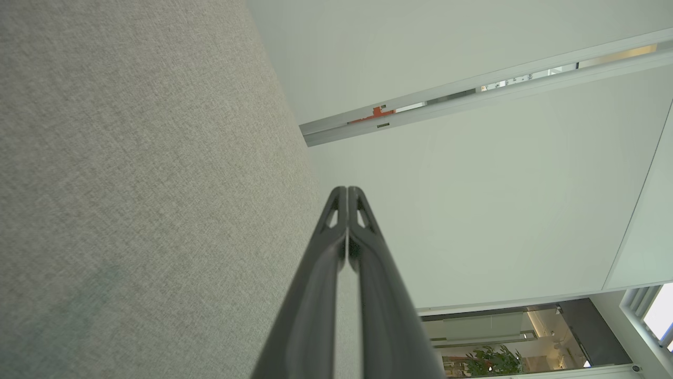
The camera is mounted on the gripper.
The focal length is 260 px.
**Question:** Which sits closer to the camera, the point at (108, 78) or the point at (541, 101), in this frame?
**Answer:** The point at (108, 78), by the look of it.

**Question:** how far is the point at (432, 48) from the point at (617, 284) in real life
**Answer:** Just about 124.0 cm.

**Question:** From where the camera sits, does the point at (468, 240) lie nearer than the point at (409, 108)?
**Answer:** No

**Question:** Taking 150 cm as the threshold, is the point at (432, 48) beyond it from the camera?
**Answer:** No

**Question:** Is the point at (427, 14) or the point at (617, 284) the nearer one?
**Answer:** The point at (427, 14), by the look of it.

**Question:** Not the pixel distance, the real one: how far is the point at (468, 240) from the point at (541, 101)?
**Answer:** Straight line: 51.3 cm.

